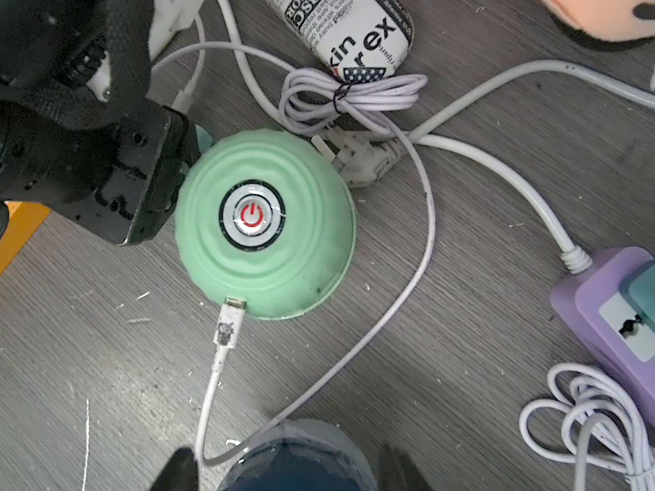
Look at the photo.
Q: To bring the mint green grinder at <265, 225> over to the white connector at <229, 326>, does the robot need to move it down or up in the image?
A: Down.
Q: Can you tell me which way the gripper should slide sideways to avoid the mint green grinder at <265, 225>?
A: Right.
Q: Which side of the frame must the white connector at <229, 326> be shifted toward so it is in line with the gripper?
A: Right.
